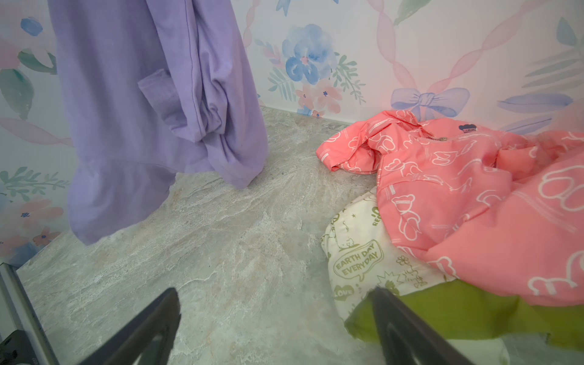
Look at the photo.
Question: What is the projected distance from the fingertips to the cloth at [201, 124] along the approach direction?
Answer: around 23.0 cm

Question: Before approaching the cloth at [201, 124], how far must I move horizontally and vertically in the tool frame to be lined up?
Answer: 10.1 cm left and 2.6 cm up

